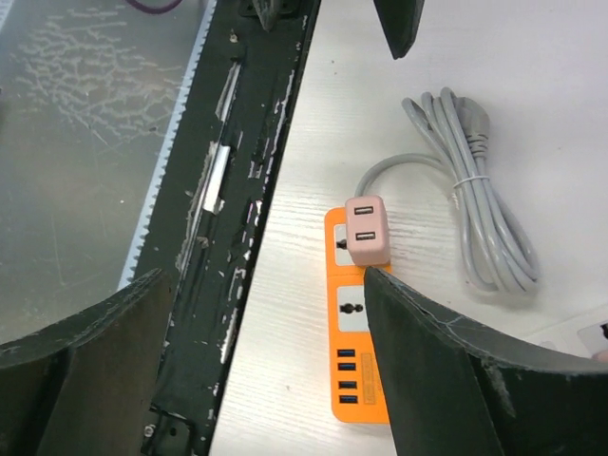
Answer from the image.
**Along the camera's left-right direction, which way would the socket strip located at [356, 389] have to move to get closer to the white strip located at [142, 230]: right or left?
1: left 2: right**
1

**Pick false or true: in the wrist camera view, the gripper is to the left of the socket strip located at [356, 389].
1: true 2: false**
1

**When handing tools across in bottom-to-top image order, which of the socket strip located at [356, 389] or the plug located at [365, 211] passes over first?
1: the socket strip 2: the plug**
1

**Which image direction, right or left, takes a centred tool toward the white strip located at [142, 230]?
1: left 2: right**
1

**Flicking between left and right images of a stereo camera here, which would appear to jump more: the white strip located at [142, 230] or the plug?
1: the white strip 2: the plug**
2

**In a depth image where larger numbers mean farther from the camera, which would have the larger value, the plug or the white strip located at [142, 230]?
1: the plug 2: the white strip**
2

